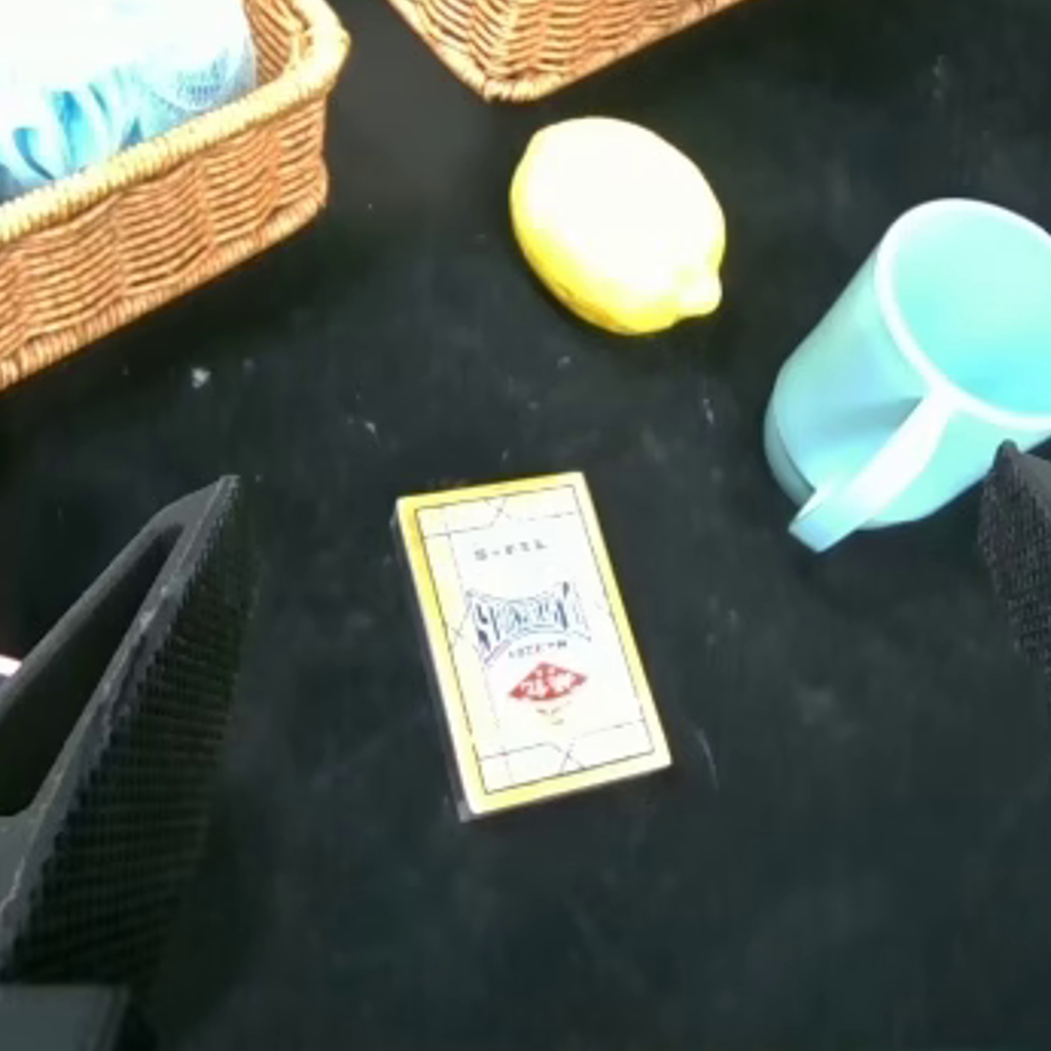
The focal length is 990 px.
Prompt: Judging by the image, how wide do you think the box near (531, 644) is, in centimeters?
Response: 6.2 centimeters

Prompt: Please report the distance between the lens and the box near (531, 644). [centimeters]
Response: 29.3 centimeters

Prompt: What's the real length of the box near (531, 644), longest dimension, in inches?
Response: 3.8 inches

